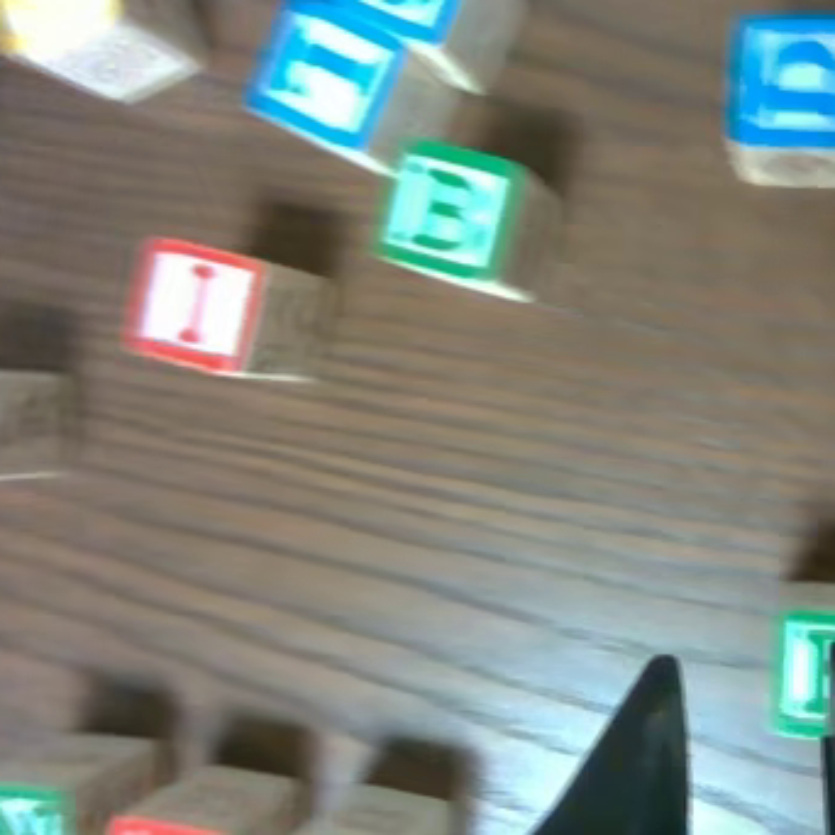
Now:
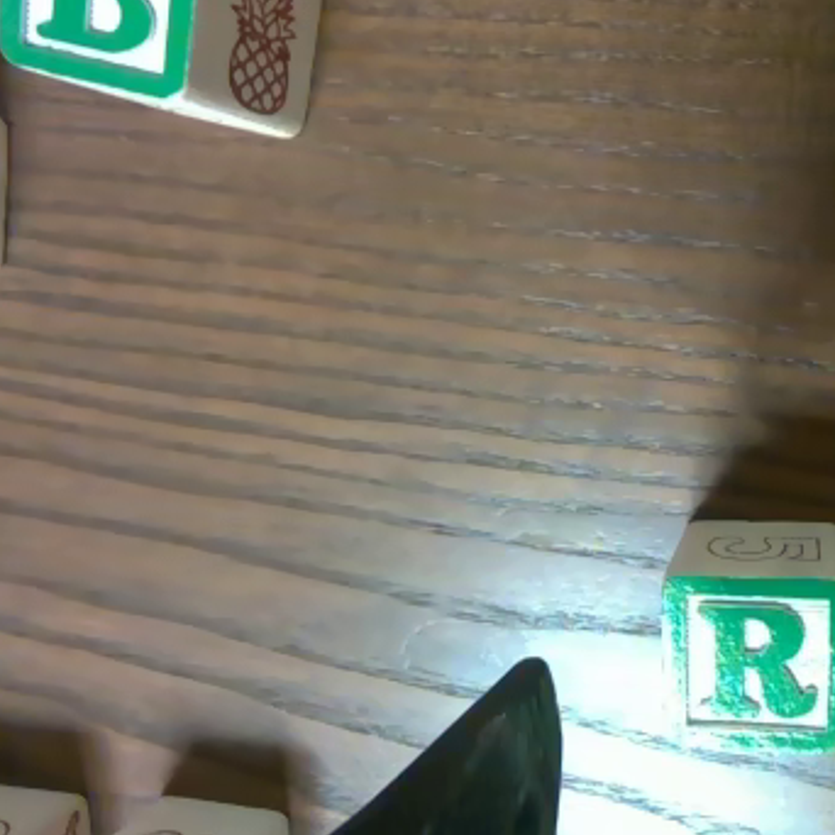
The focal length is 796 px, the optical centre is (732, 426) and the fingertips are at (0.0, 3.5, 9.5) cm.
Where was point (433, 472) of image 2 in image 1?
[597, 538]
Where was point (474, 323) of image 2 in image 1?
[640, 433]
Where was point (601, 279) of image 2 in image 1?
[733, 407]
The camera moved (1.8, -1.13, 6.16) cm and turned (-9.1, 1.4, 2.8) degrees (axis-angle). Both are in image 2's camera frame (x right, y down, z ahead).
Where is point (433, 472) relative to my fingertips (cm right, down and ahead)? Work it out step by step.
Match in image 1: (597, 538)
Lens distortion: small
Corrected for the turn = (597, 538) rotated by (9.1, -1.4, -2.8) degrees = (581, 418)
Parallax in x = 581 − 433 = 148 px
Pixels from centre = 581 − 732 = -151 px
Depth = (focal length × move right − pixels from centre × move ahead) ÷ parallax = (796 × 1.8 − (-151) × 6.16) ÷ 148 = (1432.8 − (-930.16)) ÷ 148 = 2362.96 ÷ 148 = 16.0 cm
Right of the camera = (x − centre x) × depth ÷ focal length = (433 − 732) × 16.0 ÷ 796 = -6.0 cm
Down from the camera = (y − centre y) × depth ÷ focal length = (472 − 426) × 16.0 ÷ 796 = 0.9 cm
Offset = (right, down, depth) − fingertips = (-6.0, 0.9, 16.0) − (0.0, 3.5, 9.5) = (-6.0, -2.6, 6.5) cm
Between the fingers? no
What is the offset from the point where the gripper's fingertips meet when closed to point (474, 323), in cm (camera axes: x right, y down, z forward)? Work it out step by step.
Match in image 1: (640, 433)
Lens distortion: small
Corrected for the turn = (640, 433) rotated by (9.1, -1.4, -2.8) degrees = (616, 311)
Parallax in x = 616 − 474 = 142 px
Pixels from centre = 616 − 732 = -116 px
Depth = (focal length × move right − pixels from centre × move ahead) ÷ parallax = (796 × 1.8 − (-116) × 6.16) ÷ 142 = (1432.8 − (-714.56)) ÷ 142 = 2147.36 ÷ 142 = 15.1 cm
Right of the camera = (x − centre x) × depth ÷ focal length = (474 − 732) × 15.1 ÷ 796 = -4.9 cm
Down from the camera = (y − centre y) × depth ÷ focal length = (323 − 426) × 15.1 ÷ 796 = -2.0 cm
Offset = (right, down, depth) − fingertips = (-4.9, -2.0, 15.1) − (0.0, 3.5, 9.5) = (-4.9, -5.5, 5.6) cm
Between the fingers? no
